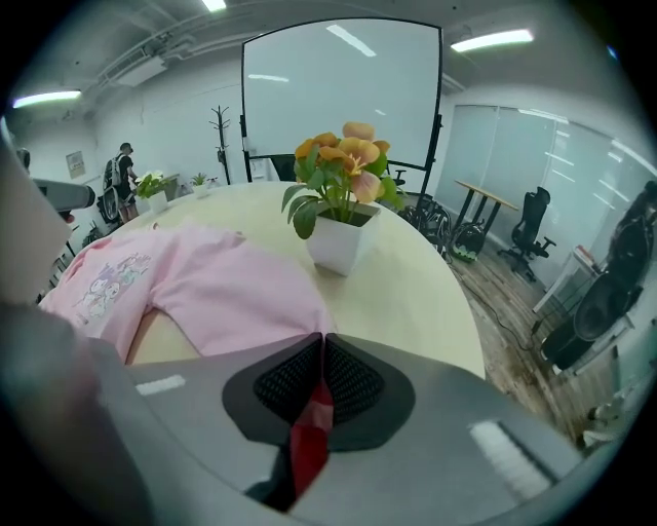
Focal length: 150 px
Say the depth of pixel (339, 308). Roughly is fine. approx. 14 centimetres
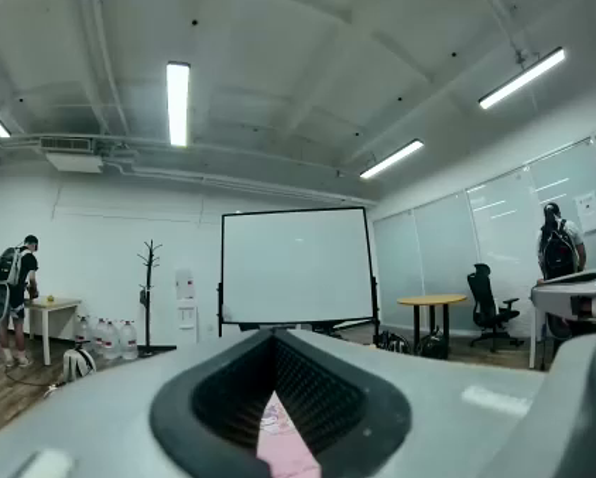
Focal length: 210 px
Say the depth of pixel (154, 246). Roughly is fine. approx. 292 centimetres
